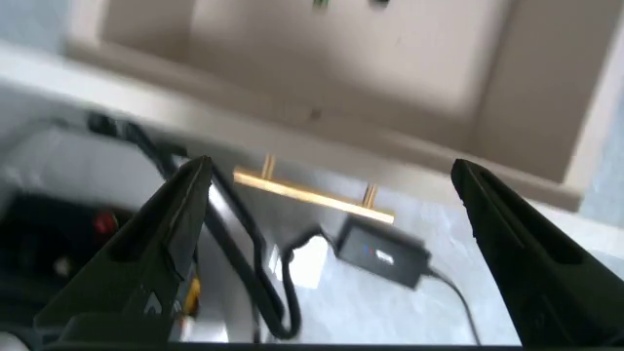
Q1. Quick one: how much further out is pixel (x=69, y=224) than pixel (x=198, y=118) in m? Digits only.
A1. 0.279

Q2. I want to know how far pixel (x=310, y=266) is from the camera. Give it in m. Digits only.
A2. 0.782

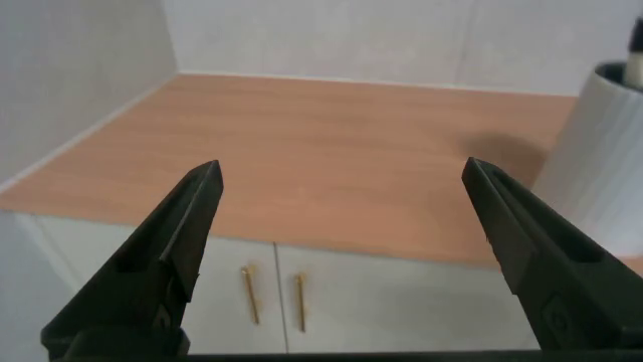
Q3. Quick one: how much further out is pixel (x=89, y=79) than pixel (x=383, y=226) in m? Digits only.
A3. 0.226

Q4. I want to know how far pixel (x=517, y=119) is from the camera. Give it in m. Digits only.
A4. 0.745

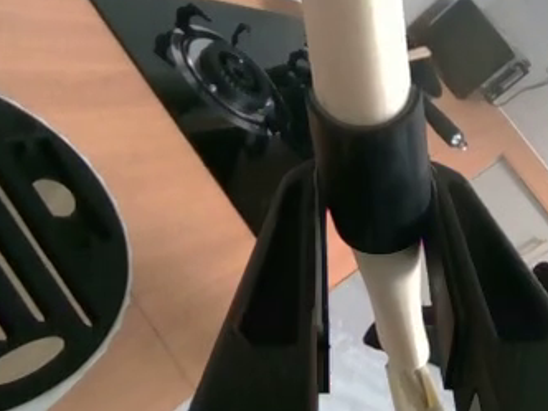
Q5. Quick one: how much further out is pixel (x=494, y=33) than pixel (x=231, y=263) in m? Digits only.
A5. 0.959

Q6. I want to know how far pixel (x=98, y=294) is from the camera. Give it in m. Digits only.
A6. 0.212

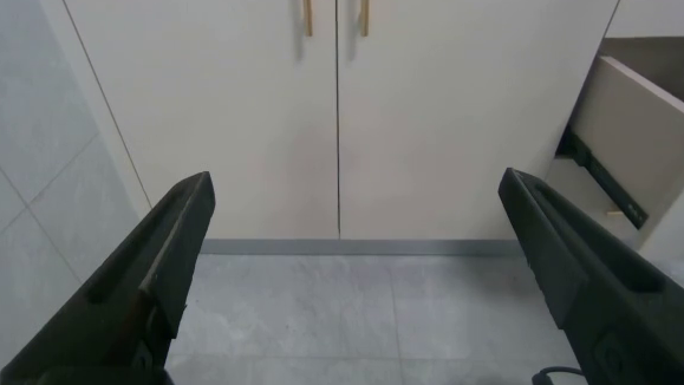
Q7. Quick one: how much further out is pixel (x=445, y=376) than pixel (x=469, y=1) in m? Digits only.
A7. 0.199

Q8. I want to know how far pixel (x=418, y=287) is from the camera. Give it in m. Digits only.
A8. 0.948

